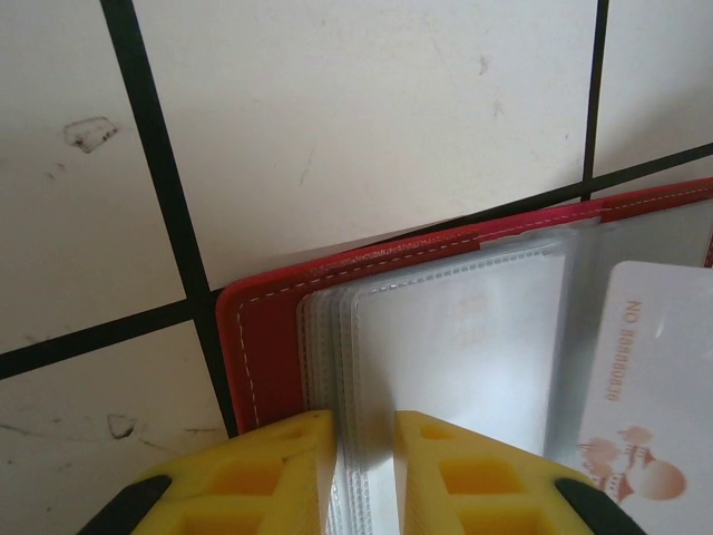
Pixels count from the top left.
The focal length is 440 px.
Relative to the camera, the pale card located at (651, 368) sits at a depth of 0.096 metres.
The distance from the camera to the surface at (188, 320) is 0.076 metres.
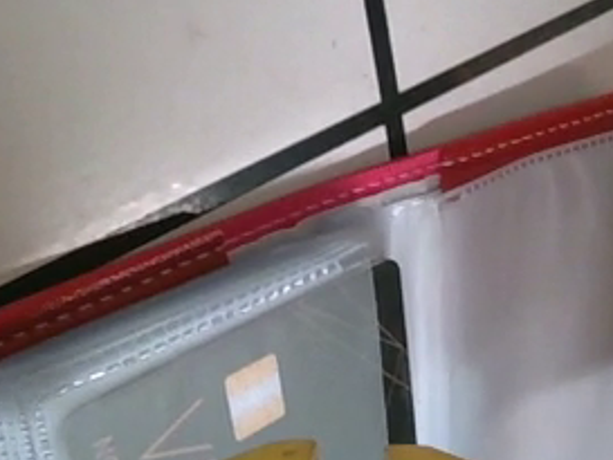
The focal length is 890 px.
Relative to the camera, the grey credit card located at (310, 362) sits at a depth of 0.132 metres.
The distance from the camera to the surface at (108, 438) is 0.114 metres.
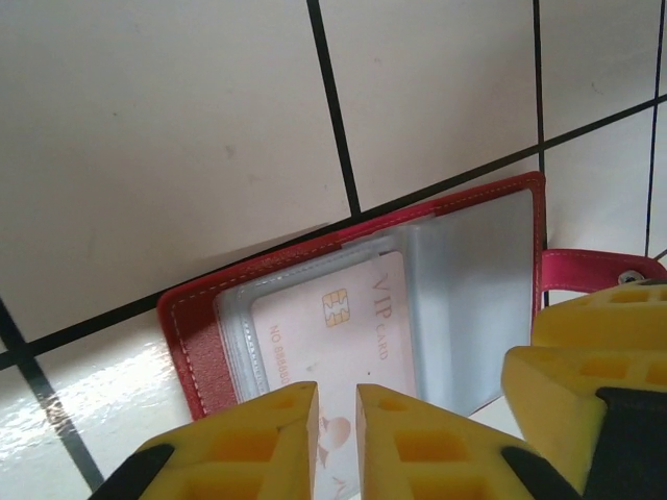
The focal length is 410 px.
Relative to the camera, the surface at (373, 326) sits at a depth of 0.142 metres.
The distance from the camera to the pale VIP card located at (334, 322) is 0.133 metres.
